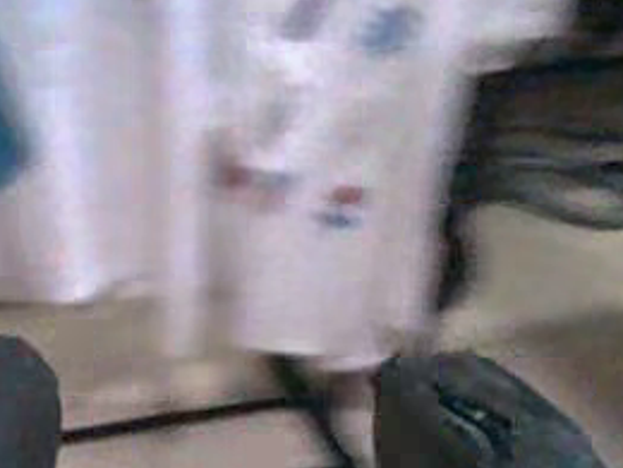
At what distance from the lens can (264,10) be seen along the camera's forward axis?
0.783 meters

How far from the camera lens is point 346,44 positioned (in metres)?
0.896

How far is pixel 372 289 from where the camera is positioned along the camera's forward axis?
3.408 feet

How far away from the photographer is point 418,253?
3.288 ft

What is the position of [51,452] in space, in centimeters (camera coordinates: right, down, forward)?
(-2.4, 2.0, 8.7)

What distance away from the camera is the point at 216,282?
3.477ft

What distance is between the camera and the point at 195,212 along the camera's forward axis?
0.864m

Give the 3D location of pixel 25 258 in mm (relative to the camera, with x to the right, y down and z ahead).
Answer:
(-262, 21, 866)

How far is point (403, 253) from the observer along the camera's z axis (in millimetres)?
1006

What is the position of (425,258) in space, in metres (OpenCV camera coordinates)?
(0.111, 0.026, 1.010)

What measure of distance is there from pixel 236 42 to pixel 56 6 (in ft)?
0.476

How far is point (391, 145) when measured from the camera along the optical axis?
937mm

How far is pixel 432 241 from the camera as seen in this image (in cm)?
101.7
